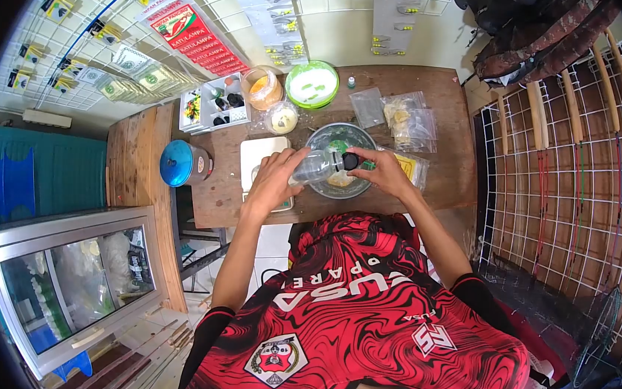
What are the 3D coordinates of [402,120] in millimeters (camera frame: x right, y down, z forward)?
(263, -217, 605)

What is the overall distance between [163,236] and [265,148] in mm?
476

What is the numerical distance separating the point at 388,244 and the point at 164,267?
74.9 cm

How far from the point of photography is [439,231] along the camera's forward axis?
376 millimetres

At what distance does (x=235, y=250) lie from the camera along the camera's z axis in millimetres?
386

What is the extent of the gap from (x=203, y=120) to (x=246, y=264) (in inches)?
19.44

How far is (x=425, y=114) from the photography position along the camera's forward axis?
61.1cm

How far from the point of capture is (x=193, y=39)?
1.166 ft

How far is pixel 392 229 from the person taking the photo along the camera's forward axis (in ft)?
1.518

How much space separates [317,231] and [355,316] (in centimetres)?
28.2

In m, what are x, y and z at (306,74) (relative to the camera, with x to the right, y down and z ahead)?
(-0.018, -0.391, 0.672)

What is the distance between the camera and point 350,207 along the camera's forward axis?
664mm

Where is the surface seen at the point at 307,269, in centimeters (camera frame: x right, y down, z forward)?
(-0.8, 12.9, 38.1)

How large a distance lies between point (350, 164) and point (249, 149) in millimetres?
333

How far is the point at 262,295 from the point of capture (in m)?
0.339

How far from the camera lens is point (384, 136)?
0.655 meters

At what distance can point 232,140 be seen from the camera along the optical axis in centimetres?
71.0

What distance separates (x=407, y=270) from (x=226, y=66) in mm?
665
